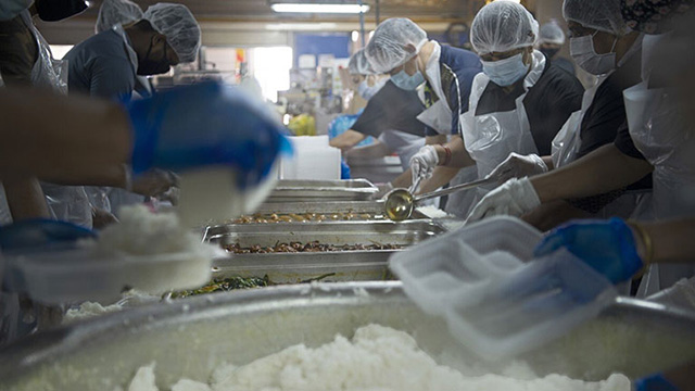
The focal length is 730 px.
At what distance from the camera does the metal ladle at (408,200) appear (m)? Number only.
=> 1.91
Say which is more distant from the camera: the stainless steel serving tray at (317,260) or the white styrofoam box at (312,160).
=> white styrofoam box
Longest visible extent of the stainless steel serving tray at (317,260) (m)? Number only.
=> 0.48
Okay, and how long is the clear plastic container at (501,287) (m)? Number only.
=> 0.28
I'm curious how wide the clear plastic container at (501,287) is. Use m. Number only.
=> 0.17
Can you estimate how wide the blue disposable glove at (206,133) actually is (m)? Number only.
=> 0.10
